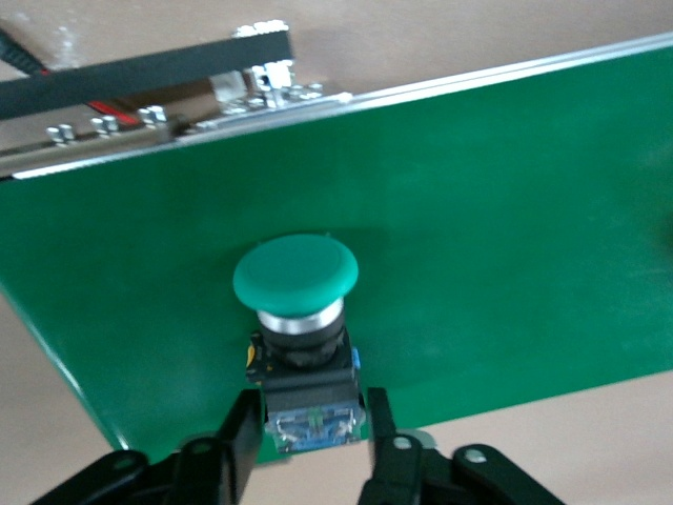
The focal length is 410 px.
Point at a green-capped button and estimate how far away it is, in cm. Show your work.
Location: (296, 274)
Opposite edges: (233, 276), (357, 276)
Apparent span = 357 - 233 = 124 px
Actual span ≈ 3.9 cm
Depth = focal length * actual span / apparent span = 410 * 3.9 / 124 = 12.9 cm
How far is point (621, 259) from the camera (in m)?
0.160
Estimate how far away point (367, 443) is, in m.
0.303
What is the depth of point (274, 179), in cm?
13.0
